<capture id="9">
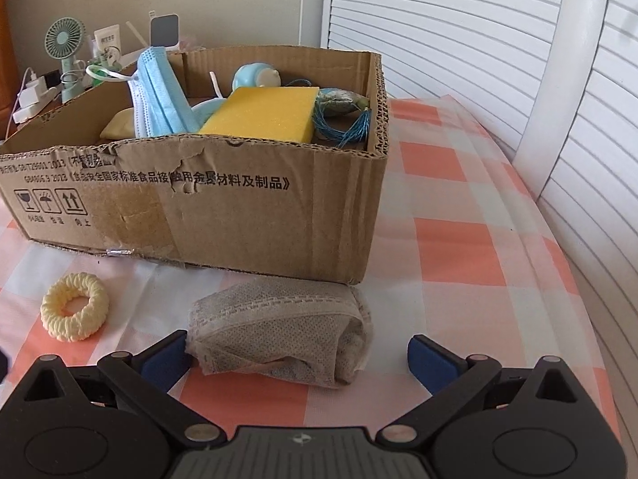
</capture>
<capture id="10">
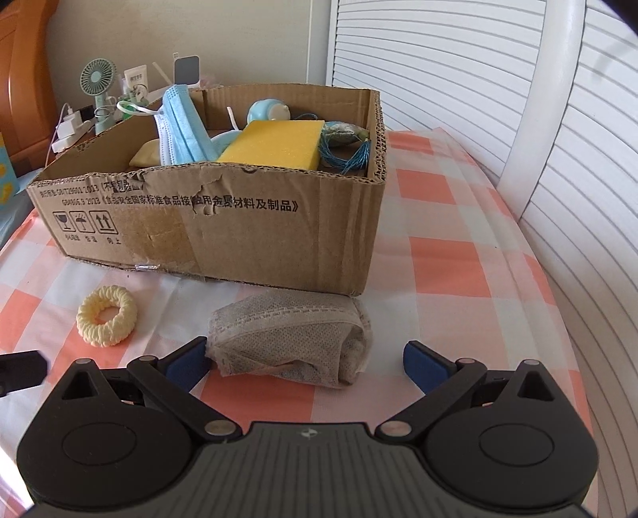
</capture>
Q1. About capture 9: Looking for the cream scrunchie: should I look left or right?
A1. left

